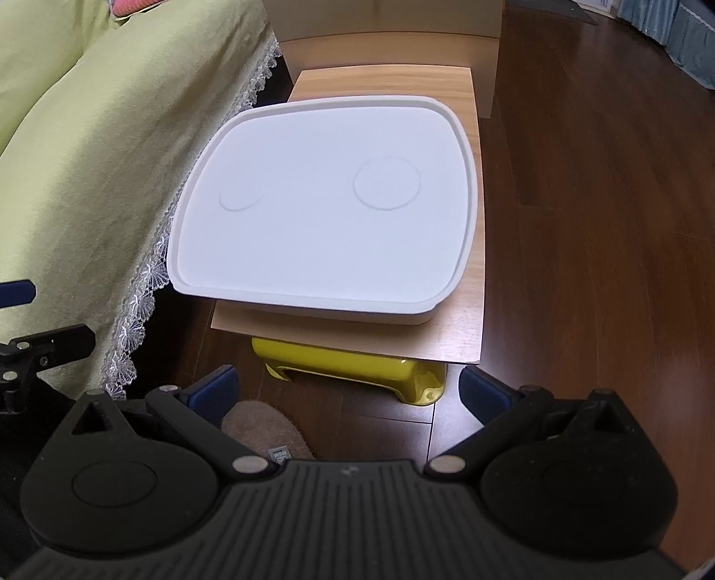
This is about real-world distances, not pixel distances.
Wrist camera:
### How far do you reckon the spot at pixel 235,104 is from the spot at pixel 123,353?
Roughly 21 in.

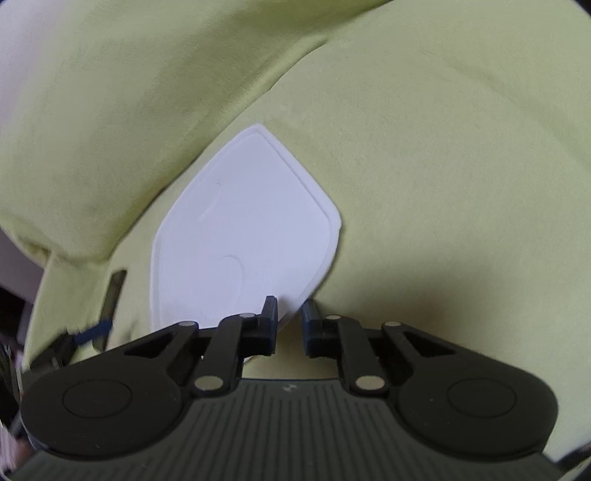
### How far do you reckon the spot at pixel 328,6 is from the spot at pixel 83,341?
Roughly 23 in.

